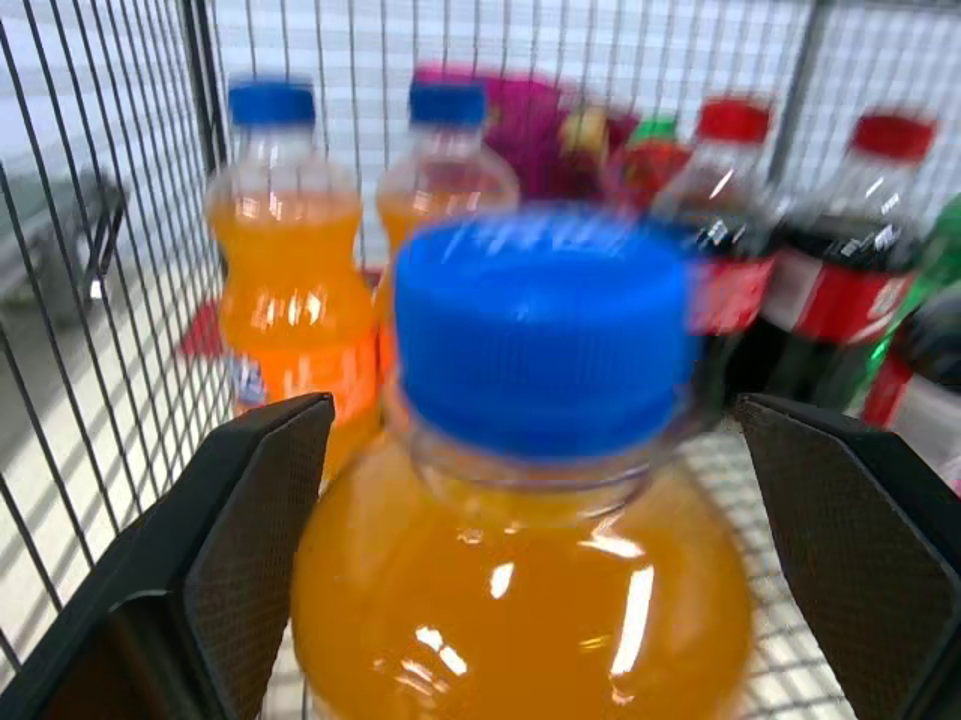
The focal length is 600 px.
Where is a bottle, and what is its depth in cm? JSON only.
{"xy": [298, 326], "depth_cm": 22.3}
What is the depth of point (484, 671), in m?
0.068
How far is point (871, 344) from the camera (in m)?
0.276
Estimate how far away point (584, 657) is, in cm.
6.7
